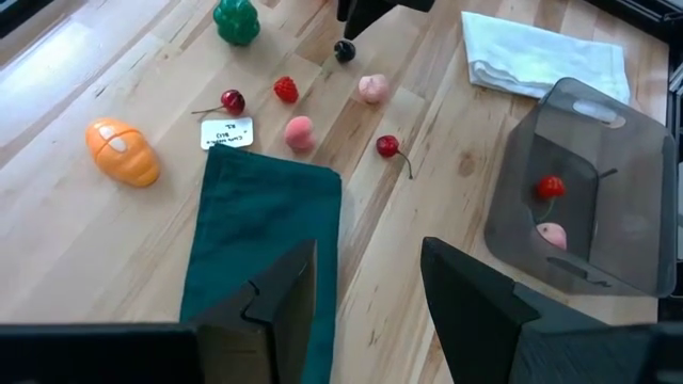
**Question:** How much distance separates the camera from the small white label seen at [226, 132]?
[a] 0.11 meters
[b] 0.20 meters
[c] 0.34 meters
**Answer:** [c] 0.34 meters

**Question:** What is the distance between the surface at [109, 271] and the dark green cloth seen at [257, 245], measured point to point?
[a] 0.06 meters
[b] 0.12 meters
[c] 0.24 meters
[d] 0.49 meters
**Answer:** [b] 0.12 meters

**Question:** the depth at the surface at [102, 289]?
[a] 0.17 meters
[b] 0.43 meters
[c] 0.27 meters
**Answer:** [c] 0.27 meters

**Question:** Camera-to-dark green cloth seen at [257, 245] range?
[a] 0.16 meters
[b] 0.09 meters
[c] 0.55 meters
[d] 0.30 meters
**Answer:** [d] 0.30 meters

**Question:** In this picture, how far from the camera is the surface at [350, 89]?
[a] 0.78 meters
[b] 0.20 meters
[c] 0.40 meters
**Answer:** [c] 0.40 meters

